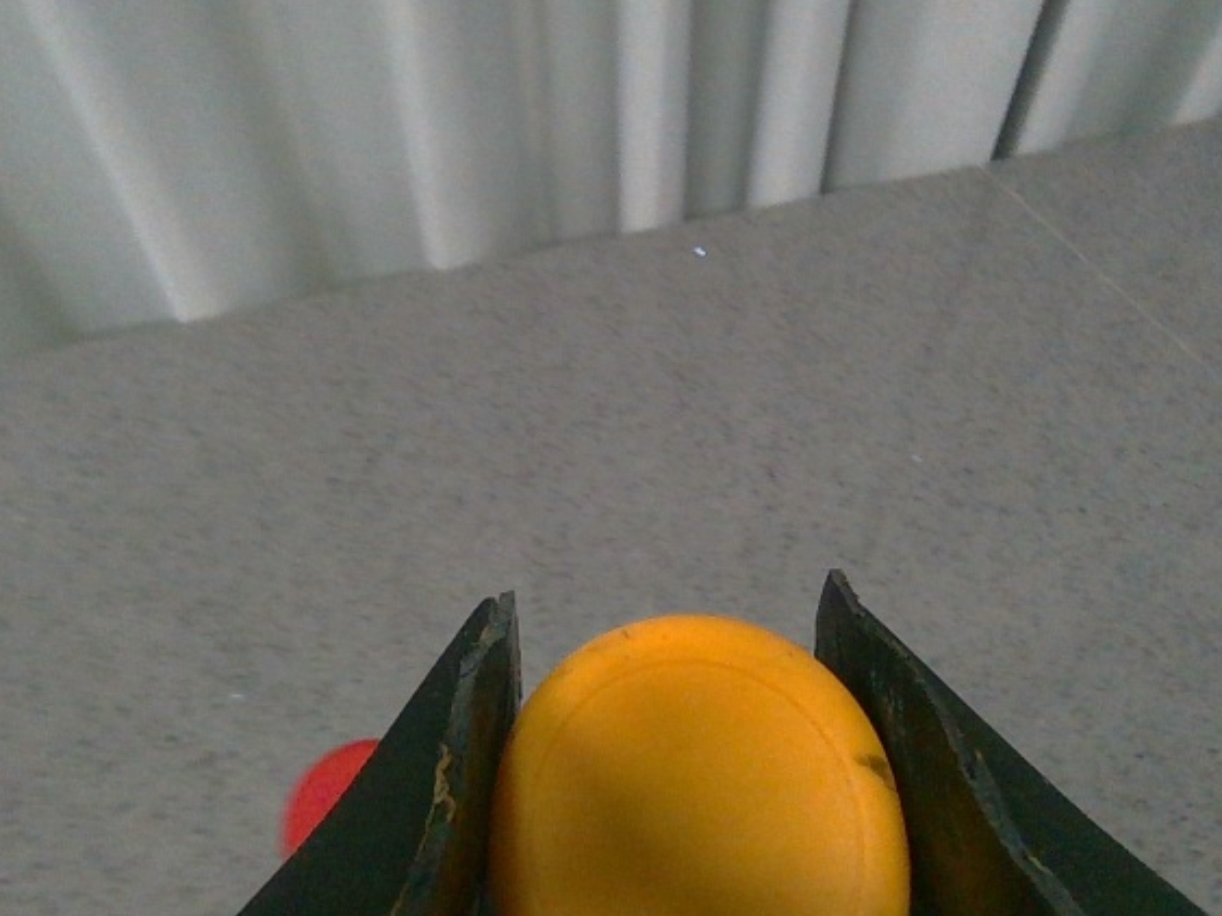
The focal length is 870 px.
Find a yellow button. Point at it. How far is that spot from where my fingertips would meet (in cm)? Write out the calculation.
Where the fingertips would meet: pixel (650, 614), depth: about 10.2 cm
Yellow button: pixel (693, 789), depth: about 7.5 cm
Forward = object depth - fingertip depth = 7.5 - 10.2 = -2.7 cm
Right of the fingertips: about 0.1 cm
Down from the fingertips: about 1.0 cm
Straight-line distance = sqrt(forward^2 + right^2 + down^2) = sqrt((-2.7)^2 + 0.1^2 + 1.0^2) = 2.9 cm
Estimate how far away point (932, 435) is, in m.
0.385
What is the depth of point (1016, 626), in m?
0.316
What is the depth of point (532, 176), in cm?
48.1
